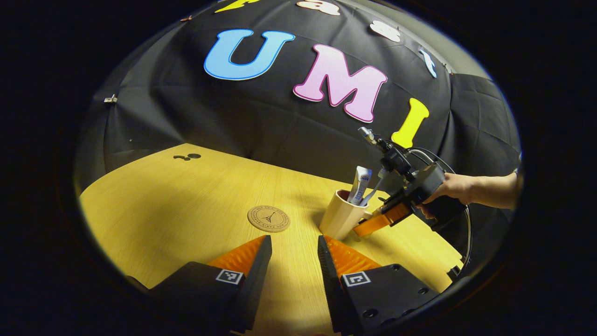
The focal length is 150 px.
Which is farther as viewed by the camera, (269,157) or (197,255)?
(269,157)

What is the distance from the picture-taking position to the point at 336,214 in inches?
10.81

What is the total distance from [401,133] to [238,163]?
2.464 ft

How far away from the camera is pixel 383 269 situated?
66 mm

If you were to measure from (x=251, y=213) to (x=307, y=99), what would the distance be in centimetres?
46.6

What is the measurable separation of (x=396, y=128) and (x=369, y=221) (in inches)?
22.31

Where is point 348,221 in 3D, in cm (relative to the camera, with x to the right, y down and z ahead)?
(9.6, 11.1, 26.6)

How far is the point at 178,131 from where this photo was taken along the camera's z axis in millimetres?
468

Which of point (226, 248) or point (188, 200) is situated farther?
point (188, 200)

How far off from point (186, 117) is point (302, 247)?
658 mm

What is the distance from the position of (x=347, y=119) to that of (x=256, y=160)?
1.401 ft

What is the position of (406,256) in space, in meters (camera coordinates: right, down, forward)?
(0.268, 0.241, 0.245)

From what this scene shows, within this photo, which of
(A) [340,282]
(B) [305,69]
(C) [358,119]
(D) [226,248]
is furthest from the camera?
(C) [358,119]

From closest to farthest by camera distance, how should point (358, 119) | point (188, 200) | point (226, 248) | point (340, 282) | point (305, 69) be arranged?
point (340, 282)
point (226, 248)
point (188, 200)
point (305, 69)
point (358, 119)

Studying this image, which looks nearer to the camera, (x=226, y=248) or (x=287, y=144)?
(x=226, y=248)

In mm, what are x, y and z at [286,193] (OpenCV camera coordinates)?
(-38, 72, 434)

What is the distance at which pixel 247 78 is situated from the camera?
411 millimetres

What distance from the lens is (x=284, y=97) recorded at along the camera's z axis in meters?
0.480

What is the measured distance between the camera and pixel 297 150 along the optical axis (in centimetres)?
60.9

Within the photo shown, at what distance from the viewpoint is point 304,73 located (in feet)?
1.443

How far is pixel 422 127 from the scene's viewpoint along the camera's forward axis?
56.4 cm

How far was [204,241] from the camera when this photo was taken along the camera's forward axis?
17.1 centimetres

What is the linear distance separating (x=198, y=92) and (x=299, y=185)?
22.53 inches
